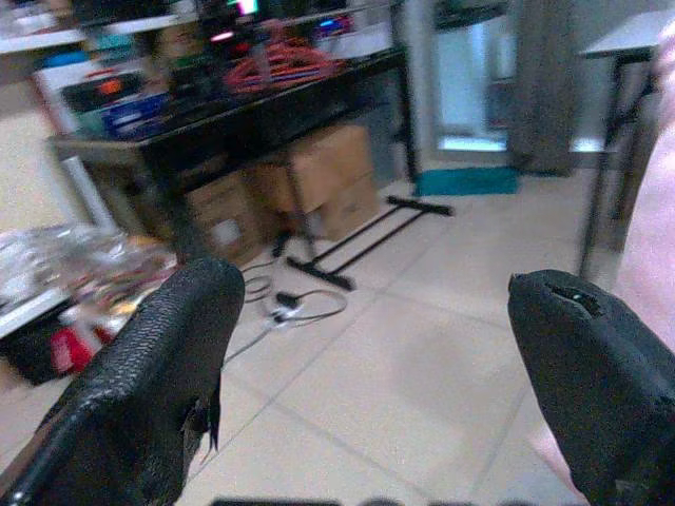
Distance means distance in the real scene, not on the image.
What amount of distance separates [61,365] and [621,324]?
1572 millimetres

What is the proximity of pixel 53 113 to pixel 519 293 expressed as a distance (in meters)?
1.801

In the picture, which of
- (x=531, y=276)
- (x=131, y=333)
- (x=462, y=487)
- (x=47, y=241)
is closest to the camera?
(x=131, y=333)

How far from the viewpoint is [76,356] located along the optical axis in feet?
4.336

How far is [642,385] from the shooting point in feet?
0.204

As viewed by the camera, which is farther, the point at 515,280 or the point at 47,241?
the point at 47,241

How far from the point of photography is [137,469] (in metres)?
0.062

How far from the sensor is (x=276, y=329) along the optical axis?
140.0 cm

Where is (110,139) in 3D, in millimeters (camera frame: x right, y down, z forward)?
(-661, -317, 1213)

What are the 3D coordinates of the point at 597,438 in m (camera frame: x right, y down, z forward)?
(0.042, 0.031, 0.071)

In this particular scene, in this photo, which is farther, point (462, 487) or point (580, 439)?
point (462, 487)

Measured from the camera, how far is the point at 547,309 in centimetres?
8.3

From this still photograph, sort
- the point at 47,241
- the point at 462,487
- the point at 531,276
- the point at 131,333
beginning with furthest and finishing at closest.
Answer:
1. the point at 47,241
2. the point at 462,487
3. the point at 531,276
4. the point at 131,333

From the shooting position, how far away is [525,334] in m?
0.094

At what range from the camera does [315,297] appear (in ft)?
4.946

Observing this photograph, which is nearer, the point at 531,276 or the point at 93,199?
the point at 531,276

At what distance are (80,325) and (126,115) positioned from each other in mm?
672

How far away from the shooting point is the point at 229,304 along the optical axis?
0.291 feet

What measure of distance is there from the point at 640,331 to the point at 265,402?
118.3 centimetres

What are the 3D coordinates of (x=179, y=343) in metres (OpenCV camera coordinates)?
(-0.026, 0.015, 0.069)

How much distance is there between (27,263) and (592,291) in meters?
1.629

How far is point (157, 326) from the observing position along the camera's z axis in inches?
2.68
